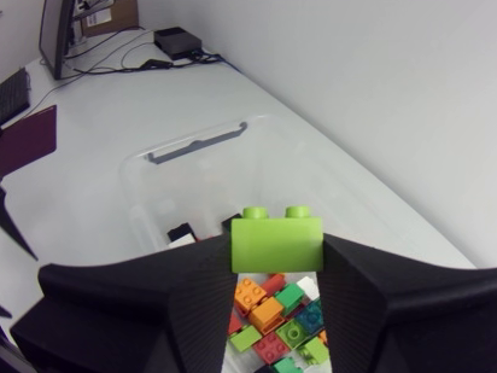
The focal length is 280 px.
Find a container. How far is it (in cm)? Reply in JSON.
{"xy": [197, 147], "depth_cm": 29.3}
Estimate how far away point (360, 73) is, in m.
0.489
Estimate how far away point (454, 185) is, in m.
0.409
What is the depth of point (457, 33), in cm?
30.8
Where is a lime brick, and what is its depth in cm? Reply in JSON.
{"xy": [276, 243], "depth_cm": 9.3}
